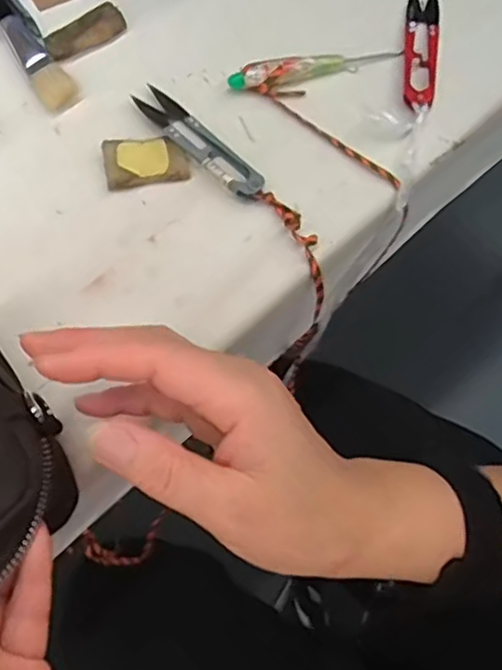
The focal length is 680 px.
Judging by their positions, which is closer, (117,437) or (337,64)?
(117,437)

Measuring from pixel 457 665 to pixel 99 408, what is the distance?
29.0 centimetres

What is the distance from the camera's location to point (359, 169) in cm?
38.1

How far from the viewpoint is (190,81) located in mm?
407

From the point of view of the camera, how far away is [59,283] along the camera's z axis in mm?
357

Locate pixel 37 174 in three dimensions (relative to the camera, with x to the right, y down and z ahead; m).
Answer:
(-0.124, -0.093, 0.381)

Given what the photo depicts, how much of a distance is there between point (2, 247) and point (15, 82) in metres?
0.114

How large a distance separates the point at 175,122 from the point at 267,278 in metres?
0.111

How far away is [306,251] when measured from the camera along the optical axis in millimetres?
360

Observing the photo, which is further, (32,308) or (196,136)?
(196,136)

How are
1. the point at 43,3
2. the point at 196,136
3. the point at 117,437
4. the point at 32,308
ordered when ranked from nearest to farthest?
1. the point at 117,437
2. the point at 32,308
3. the point at 196,136
4. the point at 43,3

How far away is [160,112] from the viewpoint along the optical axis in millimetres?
393

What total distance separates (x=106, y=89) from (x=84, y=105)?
0.68 inches

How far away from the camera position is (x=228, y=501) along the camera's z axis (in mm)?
250

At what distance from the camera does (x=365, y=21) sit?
0.426 metres

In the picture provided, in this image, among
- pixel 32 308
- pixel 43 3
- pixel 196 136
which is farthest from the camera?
pixel 43 3

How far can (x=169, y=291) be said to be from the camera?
1.182 feet

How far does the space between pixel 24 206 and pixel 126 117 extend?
0.080m

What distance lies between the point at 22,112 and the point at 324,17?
20.3 centimetres

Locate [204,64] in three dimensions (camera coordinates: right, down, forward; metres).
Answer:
(-0.029, -0.169, 0.411)

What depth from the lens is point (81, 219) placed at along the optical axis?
0.370m

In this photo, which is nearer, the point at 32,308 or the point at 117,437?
the point at 117,437

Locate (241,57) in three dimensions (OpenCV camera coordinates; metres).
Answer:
(-0.006, -0.175, 0.413)
